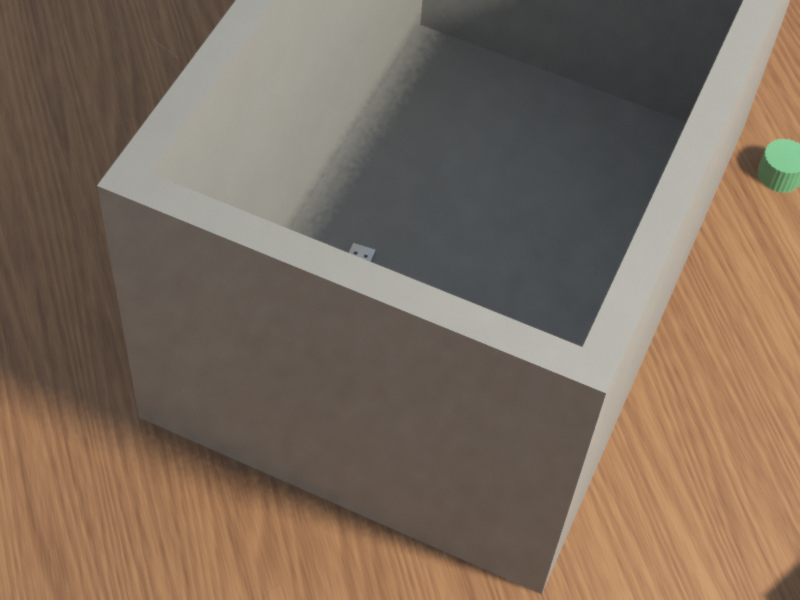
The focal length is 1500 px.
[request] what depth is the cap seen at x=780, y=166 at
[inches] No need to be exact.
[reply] 31
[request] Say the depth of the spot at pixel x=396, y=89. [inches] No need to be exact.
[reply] 32
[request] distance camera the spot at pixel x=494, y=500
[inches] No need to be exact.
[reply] 24
